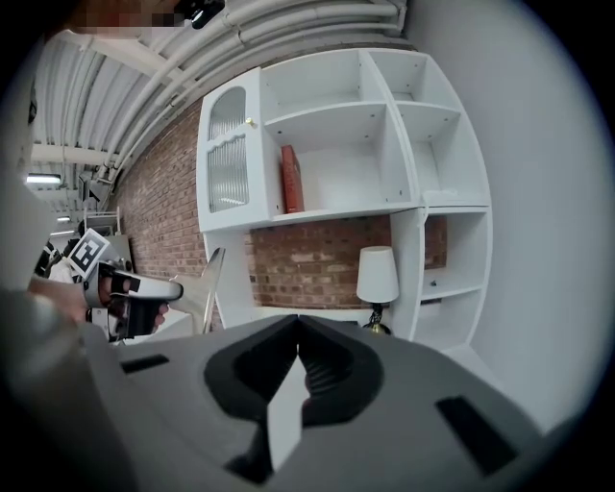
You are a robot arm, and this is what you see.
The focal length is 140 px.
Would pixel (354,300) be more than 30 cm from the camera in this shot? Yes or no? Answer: yes
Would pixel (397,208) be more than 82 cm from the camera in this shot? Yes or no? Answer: no
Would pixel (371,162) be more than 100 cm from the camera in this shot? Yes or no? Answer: no
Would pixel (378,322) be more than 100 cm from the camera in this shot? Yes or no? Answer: no
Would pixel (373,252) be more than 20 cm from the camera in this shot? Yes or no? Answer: yes
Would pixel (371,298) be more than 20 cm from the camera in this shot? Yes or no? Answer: yes
